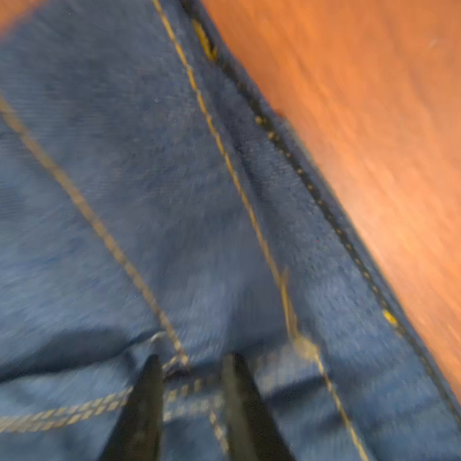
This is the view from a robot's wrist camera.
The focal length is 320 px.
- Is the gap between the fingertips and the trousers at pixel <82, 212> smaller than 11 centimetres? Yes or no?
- yes
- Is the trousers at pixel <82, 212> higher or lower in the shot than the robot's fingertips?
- higher
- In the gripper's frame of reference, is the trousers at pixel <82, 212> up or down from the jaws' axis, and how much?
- up: 4.3 centimetres
